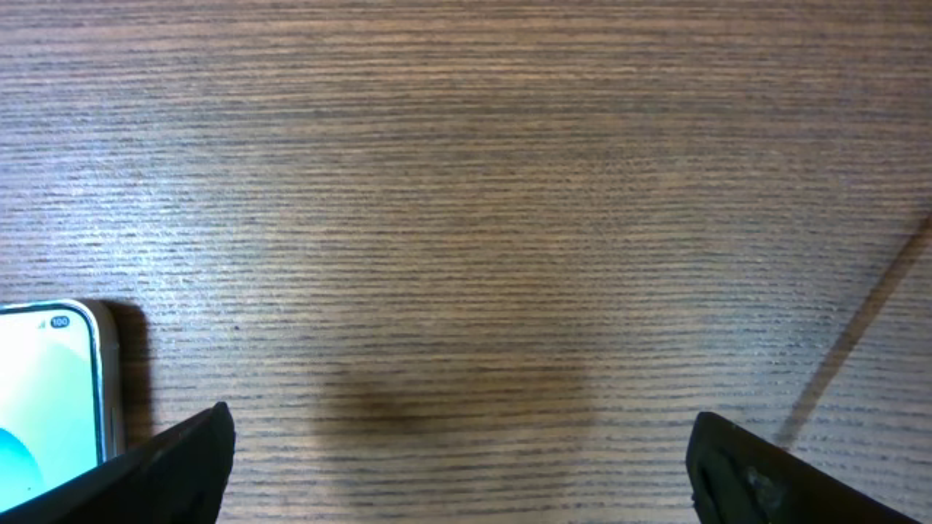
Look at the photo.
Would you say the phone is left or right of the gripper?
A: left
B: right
A
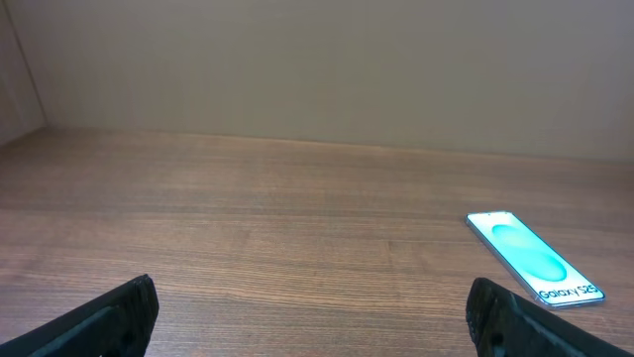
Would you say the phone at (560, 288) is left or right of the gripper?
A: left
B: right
B
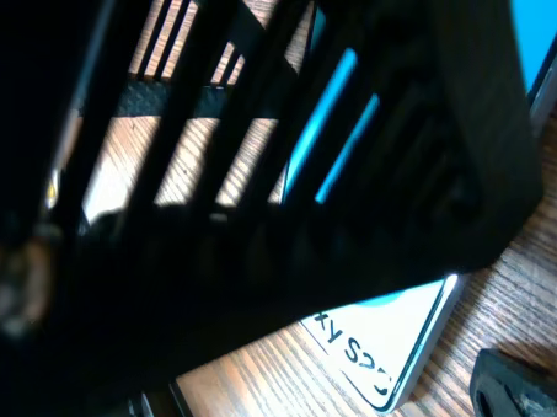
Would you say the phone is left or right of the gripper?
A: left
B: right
B
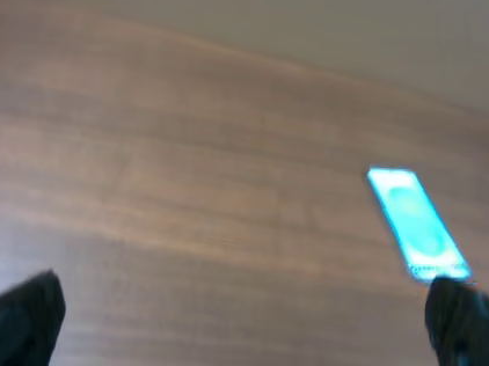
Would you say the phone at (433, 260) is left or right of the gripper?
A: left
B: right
B
